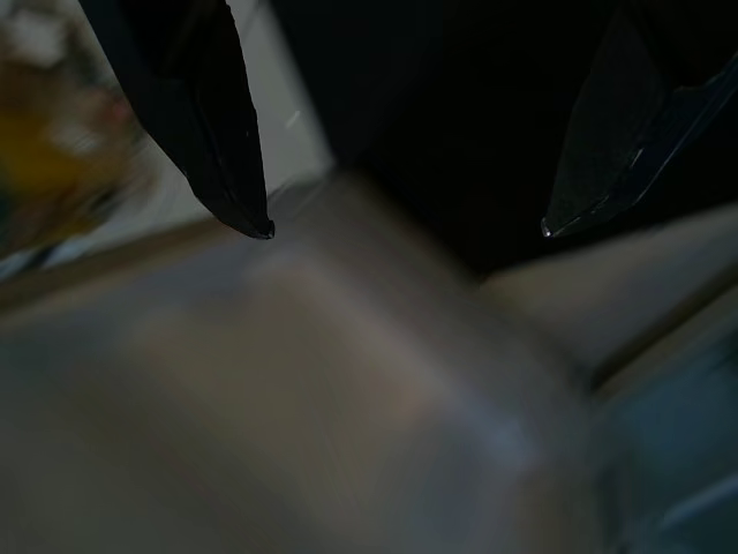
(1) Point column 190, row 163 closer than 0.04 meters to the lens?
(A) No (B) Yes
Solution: (A) No
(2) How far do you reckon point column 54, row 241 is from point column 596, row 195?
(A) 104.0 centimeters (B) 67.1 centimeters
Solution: (A) 104.0 centimeters
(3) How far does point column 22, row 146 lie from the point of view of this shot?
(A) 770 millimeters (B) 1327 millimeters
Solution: (A) 770 millimeters
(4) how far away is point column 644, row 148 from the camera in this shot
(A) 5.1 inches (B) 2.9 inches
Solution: (B) 2.9 inches
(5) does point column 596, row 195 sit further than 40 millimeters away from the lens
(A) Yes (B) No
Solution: (A) Yes
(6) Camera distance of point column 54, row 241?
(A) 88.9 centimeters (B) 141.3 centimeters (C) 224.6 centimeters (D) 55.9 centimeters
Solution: (A) 88.9 centimeters
